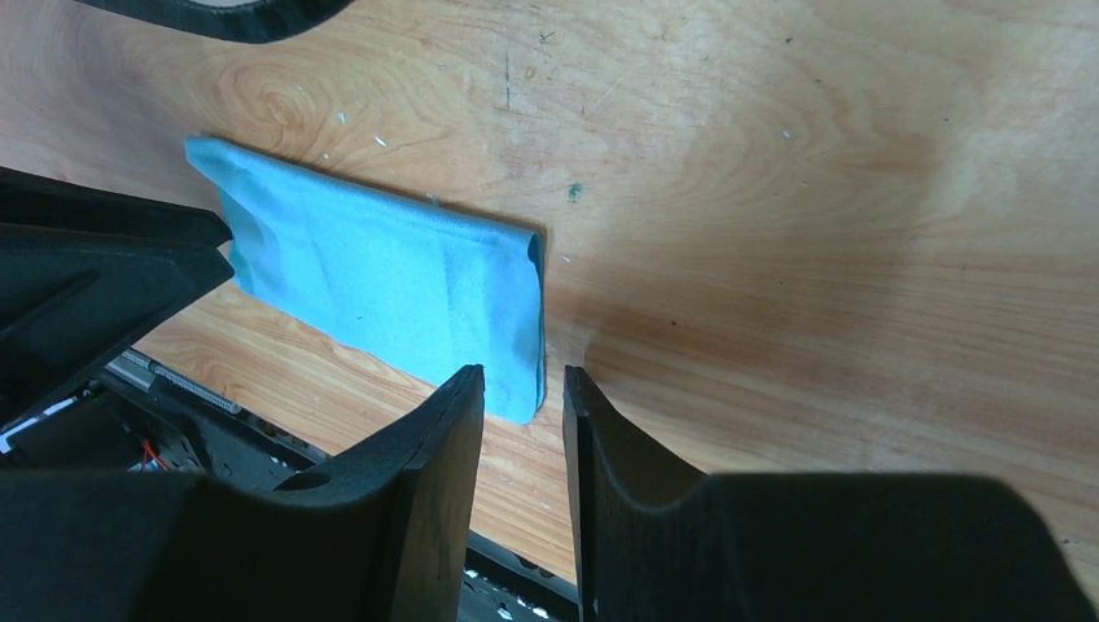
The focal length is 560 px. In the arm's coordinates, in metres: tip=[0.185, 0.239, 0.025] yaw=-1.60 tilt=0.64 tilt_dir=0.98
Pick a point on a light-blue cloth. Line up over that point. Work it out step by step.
Light-blue cloth: at (410, 277)
Spot straight below the gripper: (540, 363)
Offset right in the picture ≈ -0.043 m
Offset up in the picture ≈ 0.017 m
Picture right, in the arm's axes = (cos(yaw), sin(yaw)) = (cos(-1.60), sin(-1.60)) = (-0.029, -1.000)
Picture up, in the arm's axes = (-sin(yaw), cos(yaw)) = (1.000, -0.029)
Move = offset right · picture right + offset up · picture up = -0.043 · (-0.029, -1.000) + 0.017 · (1.000, -0.029) = (0.018, 0.043) m
Goal = tip + move = (0.185, 0.239) + (0.018, 0.043) = (0.203, 0.282) m
Length of the move = √(0.018² + 0.043²) = 0.047 m
Lined up to begin with (within 0.02 m)? 0.047 ≥ 0.02, so no
